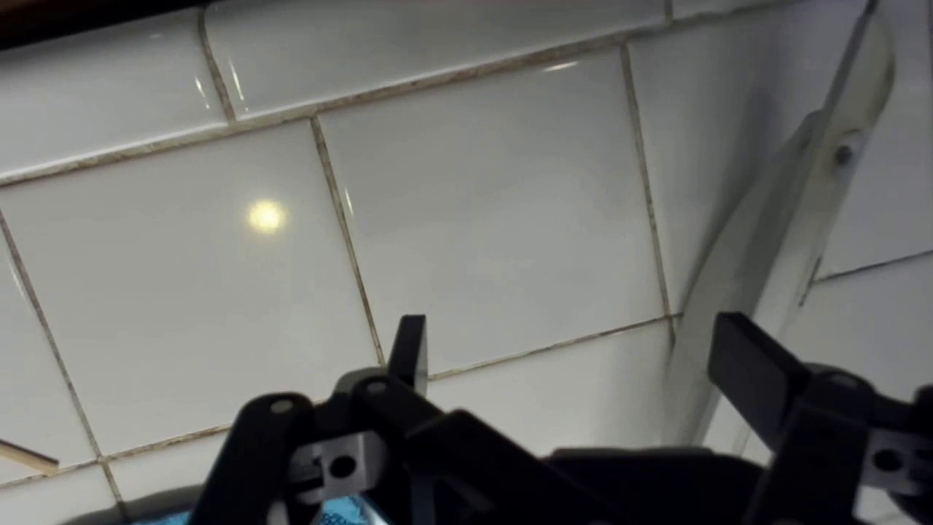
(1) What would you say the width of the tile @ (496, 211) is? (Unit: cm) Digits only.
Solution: 10.9
